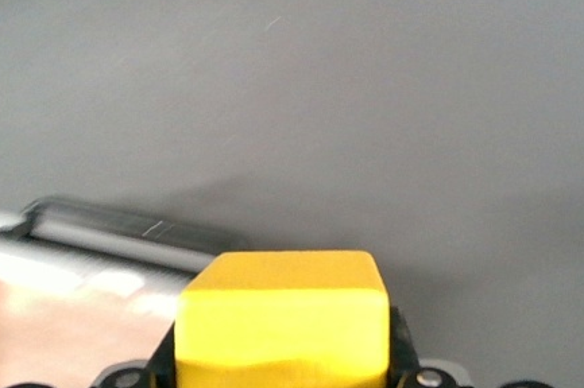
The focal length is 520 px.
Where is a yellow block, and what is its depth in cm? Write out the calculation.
Pixel: (282, 330)
Edges: (177, 365), (387, 365)
Size in the image = 387 − 177 = 210 px
Real size ≈ 5.1 cm
Depth = focal length × real size / size in the image = 520 × 5.1 / 210 = 12.6 cm
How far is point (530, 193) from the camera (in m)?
0.454
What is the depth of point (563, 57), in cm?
43.4
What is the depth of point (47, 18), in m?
0.487
